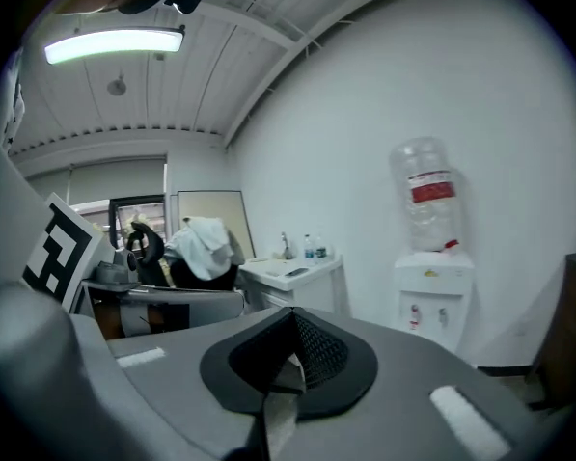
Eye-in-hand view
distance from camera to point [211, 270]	68 centimetres
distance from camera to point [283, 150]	122 centimetres
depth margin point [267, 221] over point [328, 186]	59 centimetres
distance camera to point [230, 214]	172 centimetres
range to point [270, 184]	142 centimetres
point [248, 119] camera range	164 centimetres
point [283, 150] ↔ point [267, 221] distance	71 centimetres
